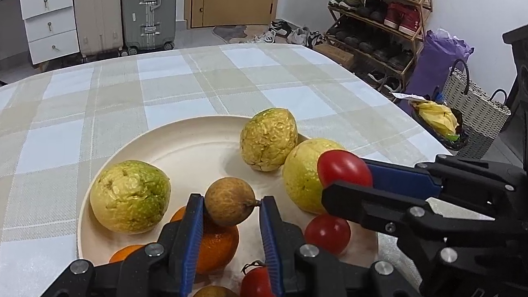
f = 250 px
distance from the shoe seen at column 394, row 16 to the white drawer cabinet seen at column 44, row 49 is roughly two hundred seven centimetres
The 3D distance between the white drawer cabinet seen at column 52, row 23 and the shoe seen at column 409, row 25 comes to two hundred three centimetres.
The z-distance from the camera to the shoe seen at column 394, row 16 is one hundred five centimetres.
